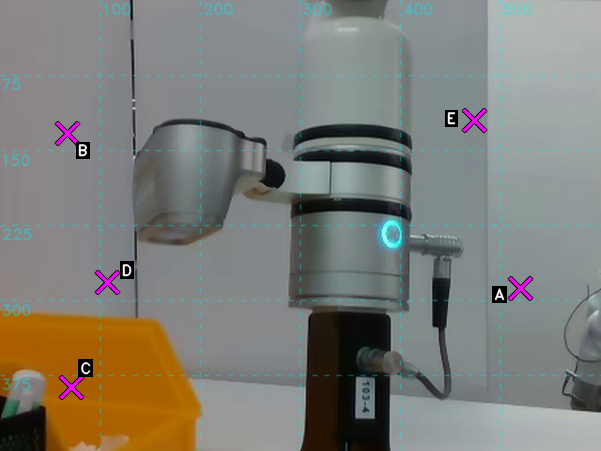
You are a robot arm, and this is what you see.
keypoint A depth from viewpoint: 239.7 cm
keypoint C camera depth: 59.0 cm
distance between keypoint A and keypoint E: 165.4 cm
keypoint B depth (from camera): 80.8 cm
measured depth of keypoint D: 88.4 cm
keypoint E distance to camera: 83.7 cm
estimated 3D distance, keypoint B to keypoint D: 17.3 cm
